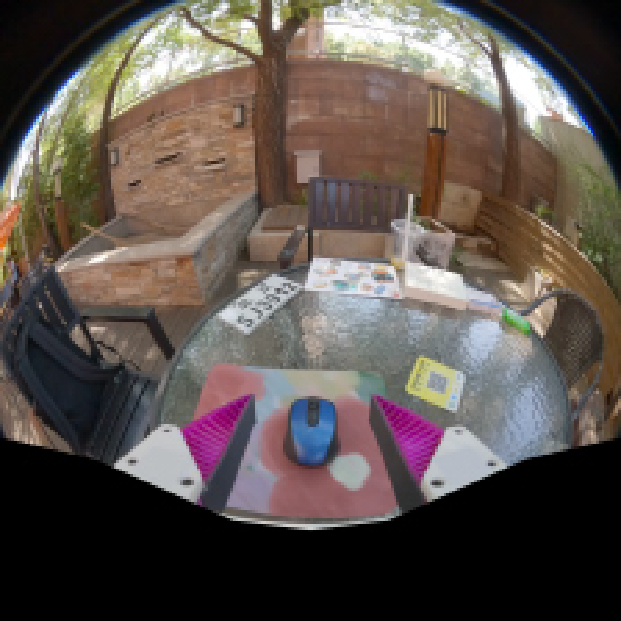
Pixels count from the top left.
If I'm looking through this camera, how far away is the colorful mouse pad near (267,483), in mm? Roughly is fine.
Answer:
Around 212 millimetres.
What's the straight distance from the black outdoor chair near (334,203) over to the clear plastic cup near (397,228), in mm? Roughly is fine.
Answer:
About 666 millimetres, straight-line.
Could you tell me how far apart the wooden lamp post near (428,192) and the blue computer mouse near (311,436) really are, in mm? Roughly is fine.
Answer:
About 2289 millimetres, straight-line.
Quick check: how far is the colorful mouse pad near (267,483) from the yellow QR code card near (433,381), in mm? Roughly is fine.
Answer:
Estimated: 272 millimetres.
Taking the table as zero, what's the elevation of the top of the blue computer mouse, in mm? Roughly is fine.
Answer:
Its top is 34 millimetres up.
